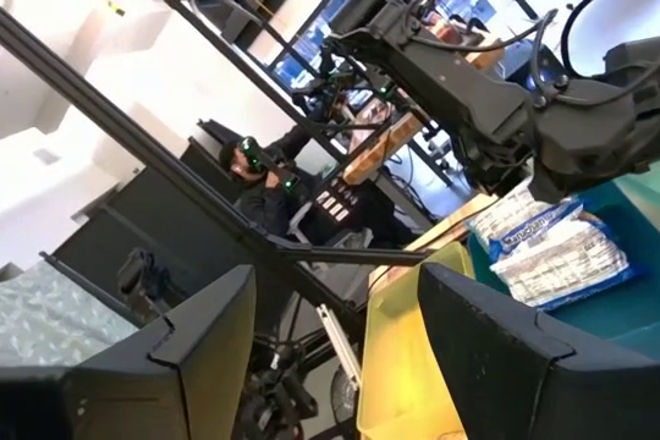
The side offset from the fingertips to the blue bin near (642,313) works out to 31 cm to the right.
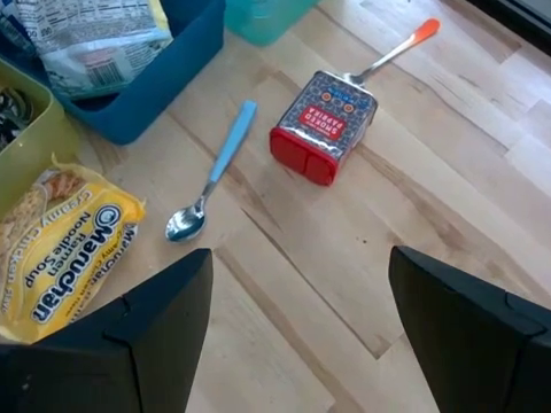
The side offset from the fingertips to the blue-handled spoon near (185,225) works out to 9 cm to the left.
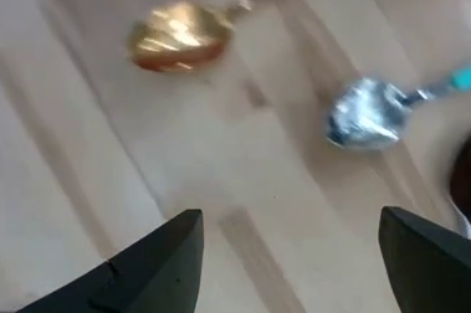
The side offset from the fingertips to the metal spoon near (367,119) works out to 5 cm to the right.
